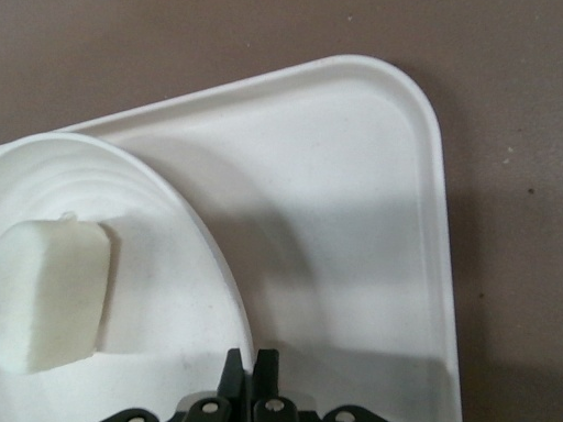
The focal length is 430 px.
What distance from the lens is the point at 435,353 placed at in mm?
141

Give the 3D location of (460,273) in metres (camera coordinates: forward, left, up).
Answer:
(0.140, -0.059, -0.021)

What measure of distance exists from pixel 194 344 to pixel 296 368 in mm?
44

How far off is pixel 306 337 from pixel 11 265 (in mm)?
118

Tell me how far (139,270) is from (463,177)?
138 mm

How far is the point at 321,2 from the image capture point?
16.2 cm

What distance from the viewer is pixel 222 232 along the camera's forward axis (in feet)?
0.584

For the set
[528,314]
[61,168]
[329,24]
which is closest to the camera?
[528,314]

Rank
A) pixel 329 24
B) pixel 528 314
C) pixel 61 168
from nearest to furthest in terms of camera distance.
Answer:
pixel 528 314
pixel 329 24
pixel 61 168

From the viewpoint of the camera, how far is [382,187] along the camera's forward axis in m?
0.147

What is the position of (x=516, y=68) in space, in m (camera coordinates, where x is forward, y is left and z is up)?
(0.133, -0.073, 0.045)

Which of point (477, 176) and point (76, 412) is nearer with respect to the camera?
point (477, 176)

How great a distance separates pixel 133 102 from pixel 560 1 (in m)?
0.174

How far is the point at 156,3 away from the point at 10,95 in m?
0.118

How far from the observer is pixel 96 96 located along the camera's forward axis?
0.713ft

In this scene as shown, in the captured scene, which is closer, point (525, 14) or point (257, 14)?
point (525, 14)

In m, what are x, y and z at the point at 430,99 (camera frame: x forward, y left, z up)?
(0.144, -0.050, 0.038)

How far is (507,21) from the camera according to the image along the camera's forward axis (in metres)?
0.134

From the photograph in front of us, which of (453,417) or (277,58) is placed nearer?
(453,417)

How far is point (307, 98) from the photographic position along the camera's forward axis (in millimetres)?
160

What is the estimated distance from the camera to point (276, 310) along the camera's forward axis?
0.548 feet

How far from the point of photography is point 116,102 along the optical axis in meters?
0.211

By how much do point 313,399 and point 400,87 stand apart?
4.60 inches
